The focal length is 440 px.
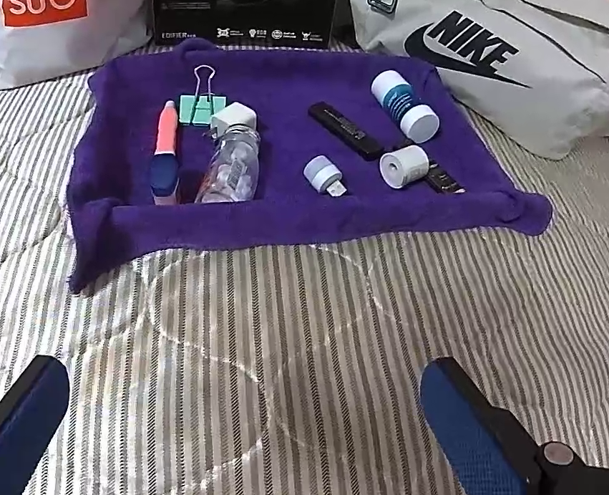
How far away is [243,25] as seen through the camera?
1.516 ft

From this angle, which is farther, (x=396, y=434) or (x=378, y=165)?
(x=378, y=165)

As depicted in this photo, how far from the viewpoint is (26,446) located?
76mm

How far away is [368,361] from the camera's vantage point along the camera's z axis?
10.74 inches

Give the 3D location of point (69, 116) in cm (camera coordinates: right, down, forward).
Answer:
(-22.9, -13.0, 37.5)

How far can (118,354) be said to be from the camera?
250 millimetres

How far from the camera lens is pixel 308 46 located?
0.498m

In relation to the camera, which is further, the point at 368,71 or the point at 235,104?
the point at 368,71

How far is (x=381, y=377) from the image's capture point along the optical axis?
26.6 centimetres

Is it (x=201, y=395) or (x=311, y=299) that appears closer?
(x=201, y=395)

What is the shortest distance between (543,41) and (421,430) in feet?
1.248

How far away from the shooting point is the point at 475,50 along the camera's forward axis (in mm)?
406

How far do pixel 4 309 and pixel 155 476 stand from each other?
0.157 m

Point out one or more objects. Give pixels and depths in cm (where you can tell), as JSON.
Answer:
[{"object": "black stick", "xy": [346, 130], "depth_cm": 38.2}, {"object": "white roll", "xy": [404, 167], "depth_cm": 34.3}, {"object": "clear pill bottle", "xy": [229, 173]}, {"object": "small white plug", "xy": [324, 175], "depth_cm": 33.1}, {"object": "striped quilt", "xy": [252, 385], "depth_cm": 25.2}, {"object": "green clip", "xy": [200, 102], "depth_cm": 37.0}]

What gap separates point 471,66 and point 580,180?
0.594ft

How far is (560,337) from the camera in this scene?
30.3cm

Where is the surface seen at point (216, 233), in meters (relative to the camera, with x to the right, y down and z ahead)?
(-0.060, -0.009, 0.294)

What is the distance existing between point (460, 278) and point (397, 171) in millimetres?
99
